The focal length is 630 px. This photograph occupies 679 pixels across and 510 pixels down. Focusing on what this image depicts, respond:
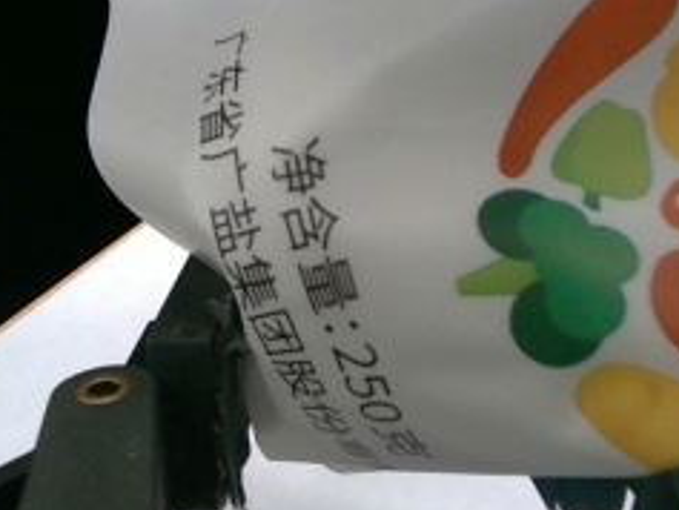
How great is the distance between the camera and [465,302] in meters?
0.062

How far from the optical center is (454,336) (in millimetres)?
63

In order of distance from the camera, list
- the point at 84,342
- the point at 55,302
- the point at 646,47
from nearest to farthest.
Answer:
the point at 646,47 → the point at 84,342 → the point at 55,302

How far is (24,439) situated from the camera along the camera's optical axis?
29.4 centimetres

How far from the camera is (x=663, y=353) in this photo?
5.7cm

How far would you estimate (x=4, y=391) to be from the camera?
0.335m

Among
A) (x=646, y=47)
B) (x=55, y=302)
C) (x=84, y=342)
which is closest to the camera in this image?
(x=646, y=47)

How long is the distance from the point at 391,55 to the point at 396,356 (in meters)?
0.031

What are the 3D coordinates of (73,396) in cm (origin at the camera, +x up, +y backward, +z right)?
(-1.5, -6.6, -2.9)

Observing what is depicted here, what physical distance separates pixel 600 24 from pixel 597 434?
38 mm

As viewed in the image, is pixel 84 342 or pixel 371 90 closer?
pixel 371 90

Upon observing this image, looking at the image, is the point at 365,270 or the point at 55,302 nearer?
the point at 365,270

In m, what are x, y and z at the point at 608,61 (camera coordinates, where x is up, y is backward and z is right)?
(0.017, -0.057, 0.024)

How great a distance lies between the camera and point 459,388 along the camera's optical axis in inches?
2.55

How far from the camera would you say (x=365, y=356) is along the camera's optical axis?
6.7 centimetres

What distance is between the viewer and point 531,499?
0.197 meters

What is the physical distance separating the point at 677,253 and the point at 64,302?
41.0 cm

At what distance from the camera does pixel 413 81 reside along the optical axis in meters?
0.062

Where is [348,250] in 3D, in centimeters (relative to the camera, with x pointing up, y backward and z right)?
(0.0, -6.4, 0.1)

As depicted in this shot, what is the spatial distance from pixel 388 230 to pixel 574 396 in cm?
2.4

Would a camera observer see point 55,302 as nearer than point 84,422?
No
